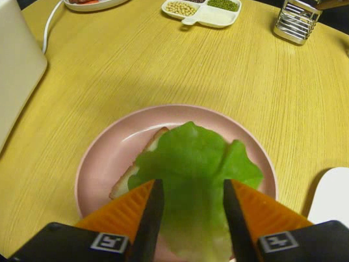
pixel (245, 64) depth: 30.8 cm.
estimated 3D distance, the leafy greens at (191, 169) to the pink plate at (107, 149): 9.1 cm.
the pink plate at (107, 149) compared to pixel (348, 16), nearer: The pink plate at (107, 149).
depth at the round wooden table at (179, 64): 30.3 cm.
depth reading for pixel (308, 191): 21.7 cm.
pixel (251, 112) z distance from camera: 26.8 cm.
